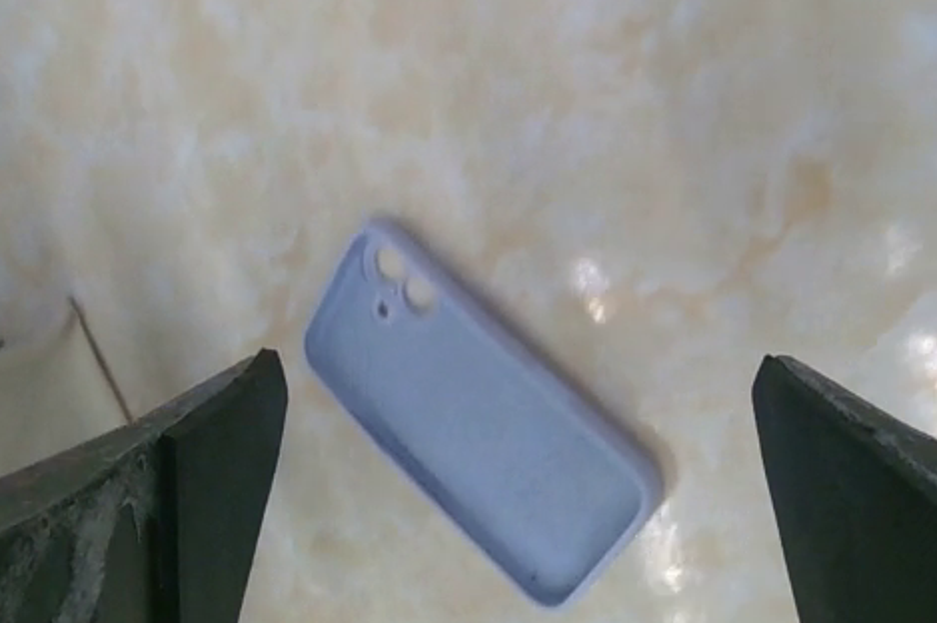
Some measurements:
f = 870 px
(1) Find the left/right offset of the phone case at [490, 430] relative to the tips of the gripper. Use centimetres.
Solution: left by 1.5 centimetres
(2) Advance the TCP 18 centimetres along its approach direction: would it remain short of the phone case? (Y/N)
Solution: N
